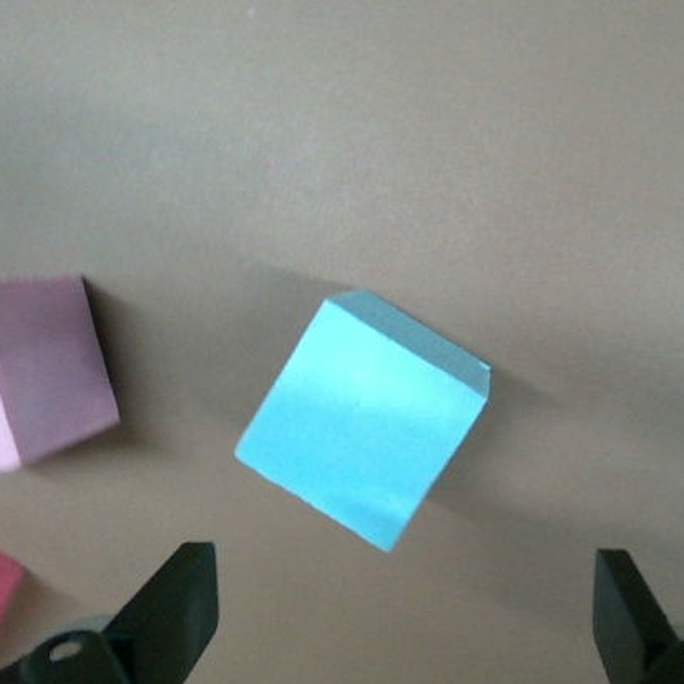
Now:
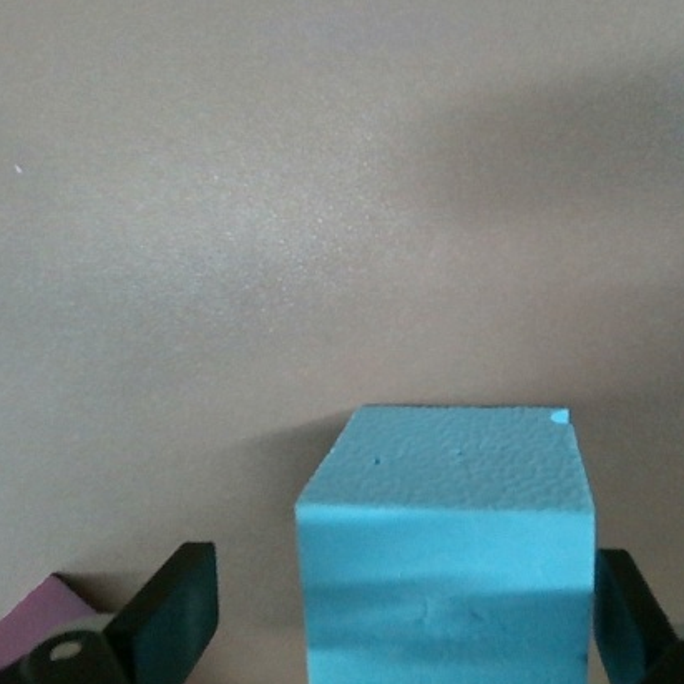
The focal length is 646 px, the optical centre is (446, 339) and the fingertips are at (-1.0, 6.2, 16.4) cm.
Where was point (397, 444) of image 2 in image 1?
[386, 316]
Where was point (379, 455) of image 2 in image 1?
[375, 313]
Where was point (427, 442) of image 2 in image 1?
[403, 326]
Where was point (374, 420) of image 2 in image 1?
[373, 299]
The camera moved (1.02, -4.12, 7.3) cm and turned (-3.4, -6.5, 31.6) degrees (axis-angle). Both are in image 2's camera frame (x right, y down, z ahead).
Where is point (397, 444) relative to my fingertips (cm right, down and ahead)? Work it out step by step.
In image 1: (386, 316)
Lens distortion: small
Without the rotation = (386, 316) rotated by (3.4, 6.5, -31.6) degrees = (442, 295)
Shift in y = 295 - 444 = -149 px
Pixels from centre = 295 - 339 = -44 px
Depth = (focal length · move down - pixels from centre · move ahead) / shift = (646 · (-4.12) - (-44) · 7.3) / (-149) = (-2661.52 - (-321.2)) / (-149) = -2340.32 / (-149) = 15.7 cm
Right of the camera = (x - centre x) · depth / focal length = (397 - 446) · 15.7 / 646 = -1.2 cm
Down from the camera = (y - centre y) · depth / focal length = (444 - 339) · 15.7 / 646 = 2.6 cm
Offset = (right, down, depth) - fingertips = (-1.2, 2.6, 15.7) - (-1.0, 6.2, 16.4) = (-0.2, -3.6, -0.7) cm
Between the fingers? no
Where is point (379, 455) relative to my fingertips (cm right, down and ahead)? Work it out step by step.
In image 1: (375, 313)
Lens distortion: small
Without the rotation = (375, 313) rotated by (3.4, 6.5, -31.6) degrees = (431, 298)
Shift in y = 298 - 455 = -157 px
Pixels from centre = 298 - 339 = -41 px
Depth = (focal length · move down - pixels from centre · move ahead) / shift = (646 · (-4.12) - (-41) · 7.3) / (-157) = (-2661.52 - (-299.3)) / (-157) = -2362.22 / (-157) = 15.0 cm
Right of the camera = (x - centre x) · depth / focal length = (379 - 446) · 15.0 / 646 = -1.6 cm
Down from the camera = (y - centre y) · depth / focal length = (455 - 339) · 15.0 / 646 = 2.7 cm
Offset = (right, down, depth) - fingertips = (-1.6, 2.7, 15.0) - (-1.0, 6.2, 16.4) = (-0.6, -3.5, -1.4) cm
Between the fingers? no
